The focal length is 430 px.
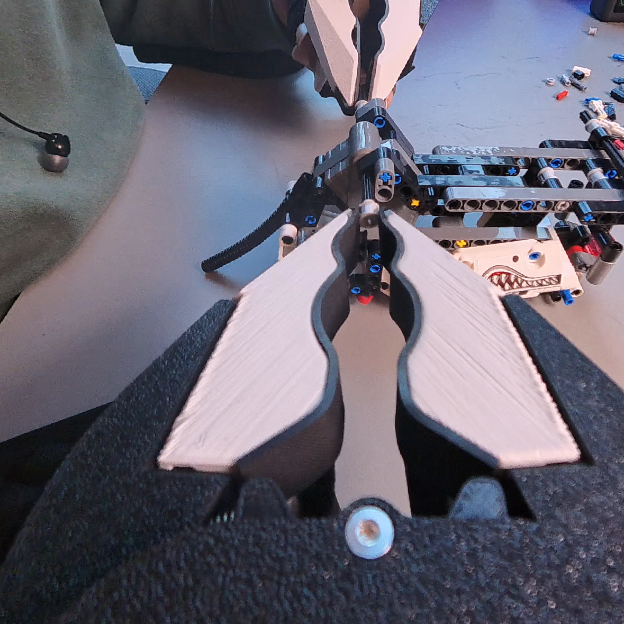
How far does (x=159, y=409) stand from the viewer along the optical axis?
0.078 metres

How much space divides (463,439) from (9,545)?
0.155 metres

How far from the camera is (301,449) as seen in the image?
0.238 ft

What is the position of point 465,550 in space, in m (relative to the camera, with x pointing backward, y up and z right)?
(-0.052, -0.028, 0.019)

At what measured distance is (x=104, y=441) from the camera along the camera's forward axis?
7.5cm

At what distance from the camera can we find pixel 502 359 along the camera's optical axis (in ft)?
0.255

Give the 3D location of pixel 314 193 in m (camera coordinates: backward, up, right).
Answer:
(-0.182, 0.052, 0.003)

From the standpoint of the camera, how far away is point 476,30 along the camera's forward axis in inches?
17.46

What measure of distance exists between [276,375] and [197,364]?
1.5 cm

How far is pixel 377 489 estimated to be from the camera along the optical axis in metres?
0.174

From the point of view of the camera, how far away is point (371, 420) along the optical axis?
19.0 cm

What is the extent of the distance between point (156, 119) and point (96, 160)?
84 mm

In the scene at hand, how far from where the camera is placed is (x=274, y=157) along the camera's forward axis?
12.18 inches

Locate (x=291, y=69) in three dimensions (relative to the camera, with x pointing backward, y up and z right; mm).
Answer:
(-385, 231, -16)

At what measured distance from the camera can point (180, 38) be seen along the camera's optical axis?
381 millimetres

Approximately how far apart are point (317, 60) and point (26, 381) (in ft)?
0.729
